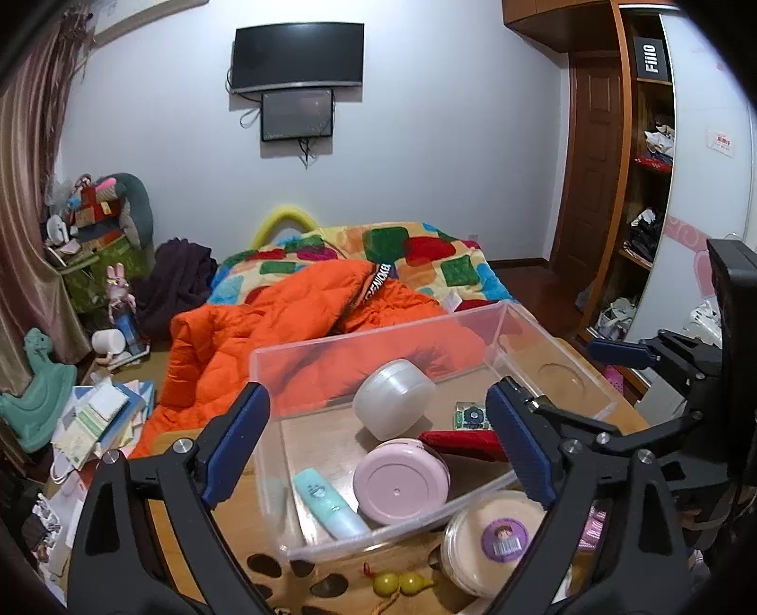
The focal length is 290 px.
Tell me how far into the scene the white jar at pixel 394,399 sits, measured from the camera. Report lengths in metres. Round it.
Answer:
0.19 metres
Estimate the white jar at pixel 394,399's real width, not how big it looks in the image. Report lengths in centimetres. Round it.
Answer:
6 centimetres
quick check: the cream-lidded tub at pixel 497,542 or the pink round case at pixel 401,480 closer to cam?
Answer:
The cream-lidded tub
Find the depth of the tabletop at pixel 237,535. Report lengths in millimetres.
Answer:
145 millimetres
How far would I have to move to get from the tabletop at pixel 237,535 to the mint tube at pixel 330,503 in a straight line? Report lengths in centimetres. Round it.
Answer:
8 centimetres
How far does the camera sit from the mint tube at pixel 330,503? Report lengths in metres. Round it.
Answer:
0.17 metres
